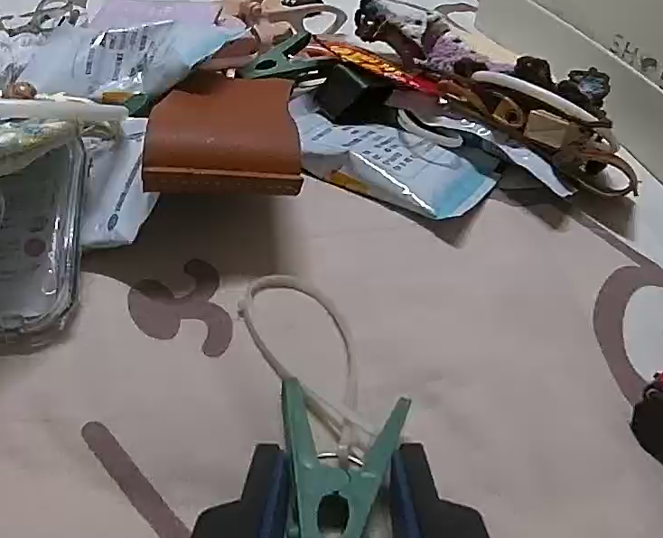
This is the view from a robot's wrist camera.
What's the distance from my viewpoint to the spot at x=439, y=425? No need to be exact.
Answer: Roughly 5 inches
Which is the closer of the two, the spot at x=307, y=447 or the spot at x=88, y=236?
Answer: The spot at x=307, y=447
From the camera, how far is the spot at x=561, y=119? No need to be exact.
Answer: Roughly 9 inches
How far back from the lens is the spot at x=561, y=474? No need to be exact.
Answer: Roughly 5 inches
Guess how far the spot at x=208, y=182 is from the lens. No need to be exact.
Answer: Roughly 6 inches
For the log: distance between the spot at x=439, y=425 and the spot at x=7, y=121? No need to be exact.
Answer: Roughly 6 inches
The spot at x=7, y=121: less than 10 inches from camera? (Y/N)
Answer: Y
